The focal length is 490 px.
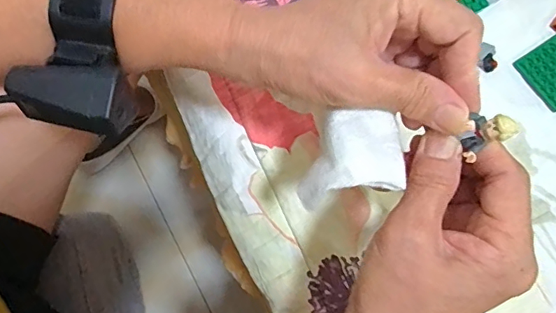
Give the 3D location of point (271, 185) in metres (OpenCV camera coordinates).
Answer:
(-0.006, 0.021, 0.368)

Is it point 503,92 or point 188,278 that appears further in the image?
point 188,278

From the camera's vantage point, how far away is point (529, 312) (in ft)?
1.218

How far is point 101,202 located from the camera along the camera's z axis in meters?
0.796

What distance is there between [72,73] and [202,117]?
13.5 cm

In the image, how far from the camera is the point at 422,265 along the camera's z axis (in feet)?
0.782

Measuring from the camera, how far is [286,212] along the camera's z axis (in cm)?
36.7

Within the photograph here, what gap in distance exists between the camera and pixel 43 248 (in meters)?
0.510

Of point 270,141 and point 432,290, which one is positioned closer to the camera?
point 432,290

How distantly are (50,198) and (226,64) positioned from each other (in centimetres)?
27.9

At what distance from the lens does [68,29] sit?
0.251 metres

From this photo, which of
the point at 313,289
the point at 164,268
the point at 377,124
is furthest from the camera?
the point at 164,268

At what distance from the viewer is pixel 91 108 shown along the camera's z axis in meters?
0.243

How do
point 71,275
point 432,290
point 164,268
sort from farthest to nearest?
point 164,268 → point 71,275 → point 432,290

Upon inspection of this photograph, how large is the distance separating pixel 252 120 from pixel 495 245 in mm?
190

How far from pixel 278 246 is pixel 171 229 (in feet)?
1.569

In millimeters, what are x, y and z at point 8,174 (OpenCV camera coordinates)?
(-219, 15, 375)

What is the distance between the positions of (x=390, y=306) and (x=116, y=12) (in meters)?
0.202

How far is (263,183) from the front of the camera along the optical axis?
37.0 cm

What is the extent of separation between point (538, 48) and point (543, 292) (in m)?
0.184

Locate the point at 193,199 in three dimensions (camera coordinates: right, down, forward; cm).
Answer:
(-14.3, 7.0, 80.3)

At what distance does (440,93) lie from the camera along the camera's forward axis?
24.5 cm

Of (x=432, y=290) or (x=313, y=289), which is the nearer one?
(x=432, y=290)
